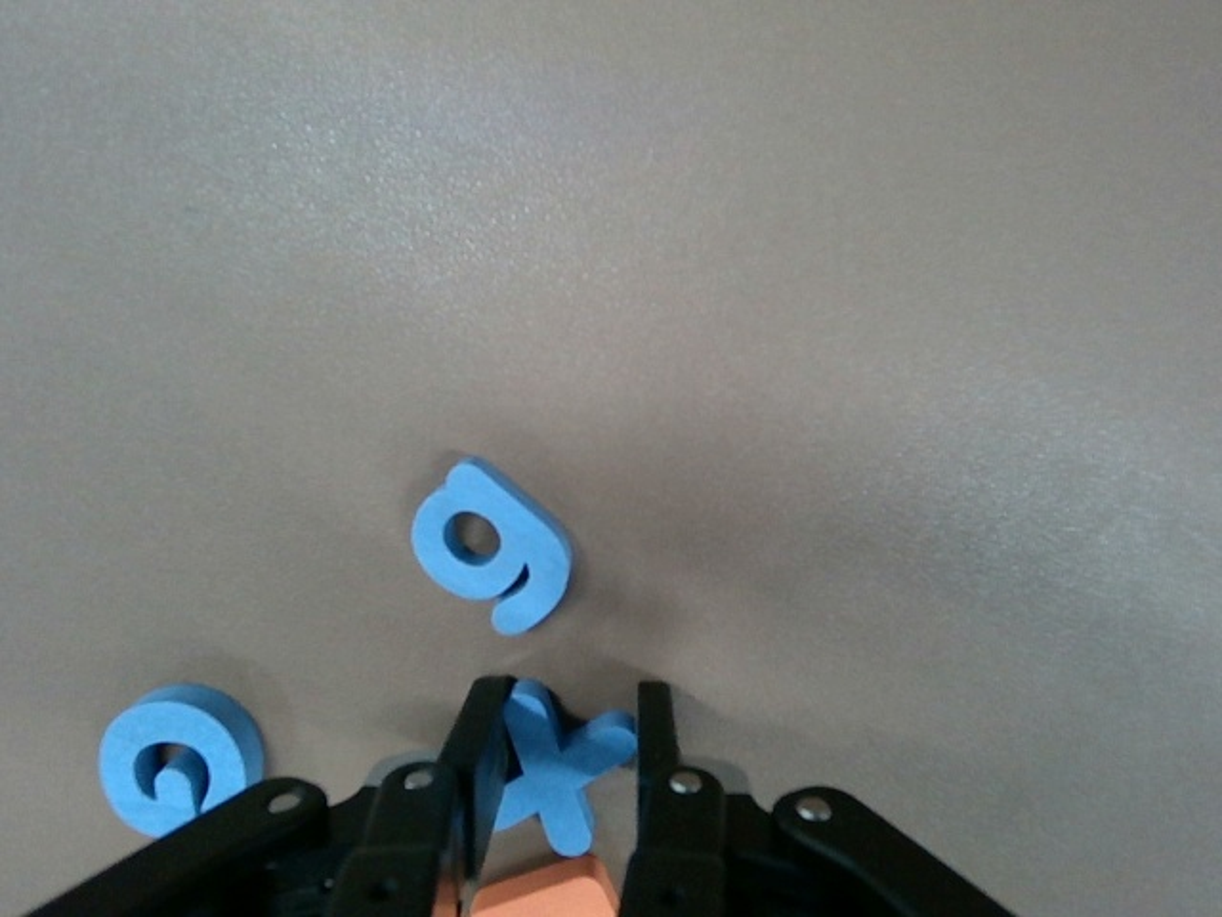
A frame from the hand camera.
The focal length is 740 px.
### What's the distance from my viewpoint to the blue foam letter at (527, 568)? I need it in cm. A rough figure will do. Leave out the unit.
15

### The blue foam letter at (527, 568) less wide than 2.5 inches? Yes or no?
yes

